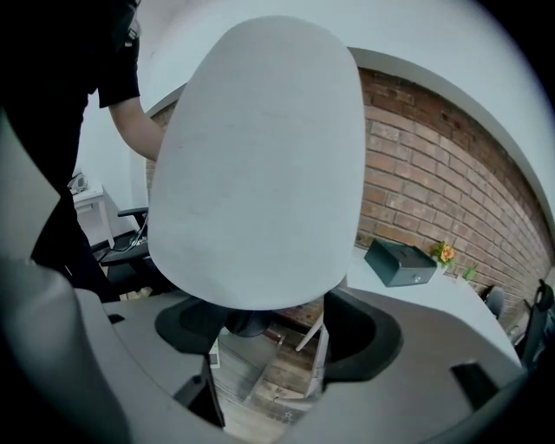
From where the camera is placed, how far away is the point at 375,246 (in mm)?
368

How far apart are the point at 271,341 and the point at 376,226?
0.640m

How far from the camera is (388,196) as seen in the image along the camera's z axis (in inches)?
15.70

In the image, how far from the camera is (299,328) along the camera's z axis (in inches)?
30.01

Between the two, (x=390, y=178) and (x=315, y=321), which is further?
(x=315, y=321)

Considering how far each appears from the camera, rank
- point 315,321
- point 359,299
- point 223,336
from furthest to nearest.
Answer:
point 315,321
point 223,336
point 359,299

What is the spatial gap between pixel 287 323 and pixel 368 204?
909 mm

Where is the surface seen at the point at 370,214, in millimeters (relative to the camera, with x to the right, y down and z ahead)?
(362, -27, 444)

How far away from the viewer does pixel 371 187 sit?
41.9cm

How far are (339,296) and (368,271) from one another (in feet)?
1.290

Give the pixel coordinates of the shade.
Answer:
(256, 165)

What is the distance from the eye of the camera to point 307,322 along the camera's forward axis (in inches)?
28.79

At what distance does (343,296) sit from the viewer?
0.062 m

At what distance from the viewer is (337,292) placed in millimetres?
67

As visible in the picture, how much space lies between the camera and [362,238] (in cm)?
48.0

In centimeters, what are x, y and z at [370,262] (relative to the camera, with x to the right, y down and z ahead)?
(31.4, 13.6, 37.5)

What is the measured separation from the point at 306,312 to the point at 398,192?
788 mm

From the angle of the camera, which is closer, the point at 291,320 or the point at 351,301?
the point at 351,301
